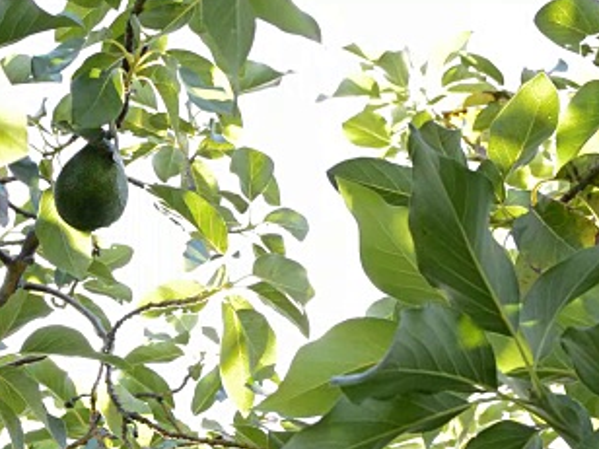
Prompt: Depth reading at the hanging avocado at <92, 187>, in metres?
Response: 1.95

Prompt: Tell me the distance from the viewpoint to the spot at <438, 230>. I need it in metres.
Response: 1.45

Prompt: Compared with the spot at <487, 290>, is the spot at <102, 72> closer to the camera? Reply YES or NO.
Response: NO

